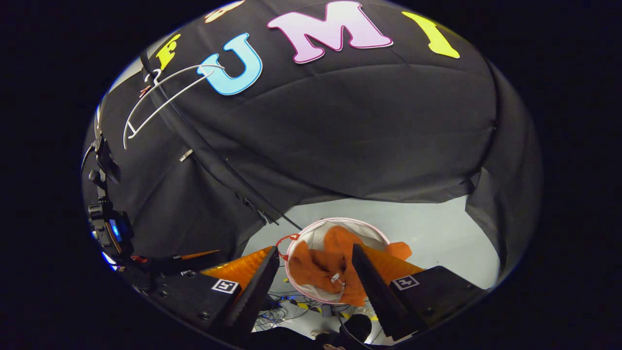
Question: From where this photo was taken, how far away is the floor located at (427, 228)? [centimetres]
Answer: The depth is 74.3 cm.

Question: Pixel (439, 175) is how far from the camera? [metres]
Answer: Roughly 0.629 m.

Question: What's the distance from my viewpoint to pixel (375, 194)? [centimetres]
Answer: Maybe 89.2 cm.

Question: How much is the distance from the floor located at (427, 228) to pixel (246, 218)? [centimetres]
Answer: Straight line: 148.9 cm.

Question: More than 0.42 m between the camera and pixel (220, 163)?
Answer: yes

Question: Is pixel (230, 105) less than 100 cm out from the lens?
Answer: yes

